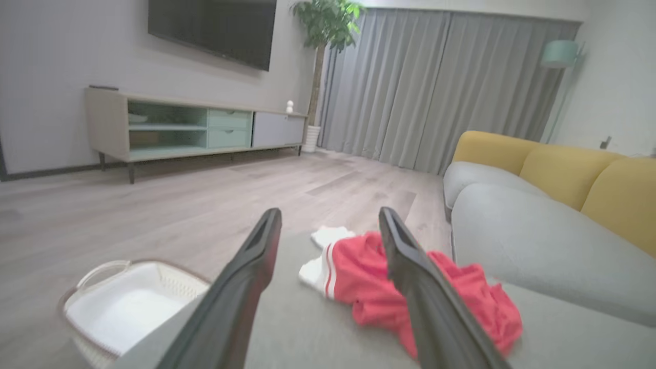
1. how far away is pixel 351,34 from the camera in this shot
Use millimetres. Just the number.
3093
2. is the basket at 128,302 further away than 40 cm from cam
yes
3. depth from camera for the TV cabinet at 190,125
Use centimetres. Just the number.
176.5
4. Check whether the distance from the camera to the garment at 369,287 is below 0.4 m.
yes
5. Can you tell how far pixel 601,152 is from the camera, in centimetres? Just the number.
139.7
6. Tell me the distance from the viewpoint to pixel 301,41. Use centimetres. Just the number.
305.0
